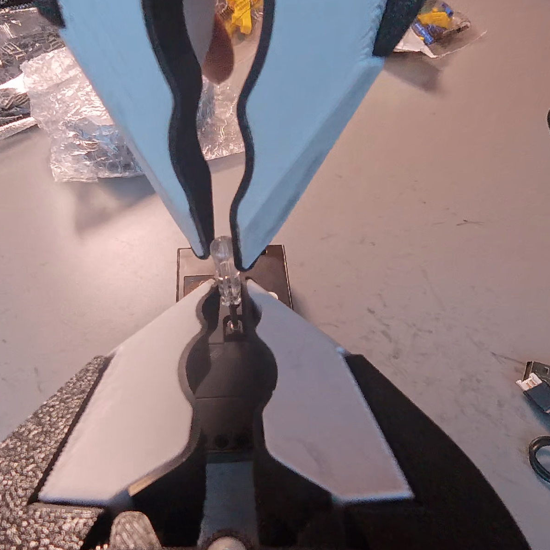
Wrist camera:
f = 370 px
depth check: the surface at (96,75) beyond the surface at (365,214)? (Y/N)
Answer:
N
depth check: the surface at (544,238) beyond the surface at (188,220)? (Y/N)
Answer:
Y
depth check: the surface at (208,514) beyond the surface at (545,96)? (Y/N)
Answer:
N
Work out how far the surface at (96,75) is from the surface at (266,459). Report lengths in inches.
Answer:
3.5 inches
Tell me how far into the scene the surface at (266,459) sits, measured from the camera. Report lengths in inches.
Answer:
2.8 inches
